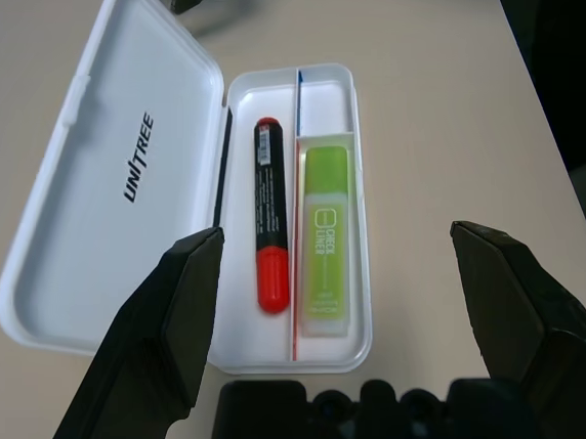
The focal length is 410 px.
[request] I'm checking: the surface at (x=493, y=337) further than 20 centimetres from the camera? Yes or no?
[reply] No
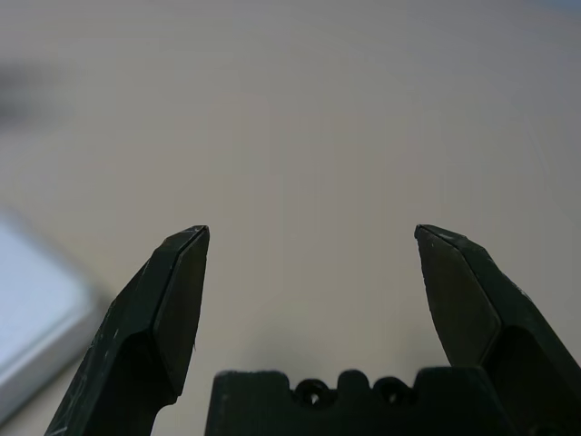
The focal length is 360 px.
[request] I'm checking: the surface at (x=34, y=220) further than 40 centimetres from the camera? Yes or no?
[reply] No
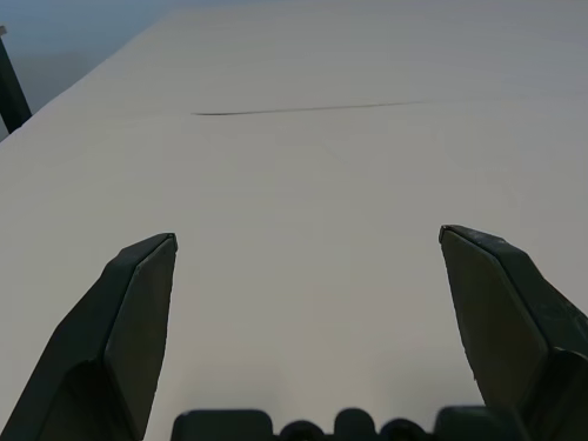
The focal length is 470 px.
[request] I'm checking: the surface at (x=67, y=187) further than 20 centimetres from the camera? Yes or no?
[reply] Yes
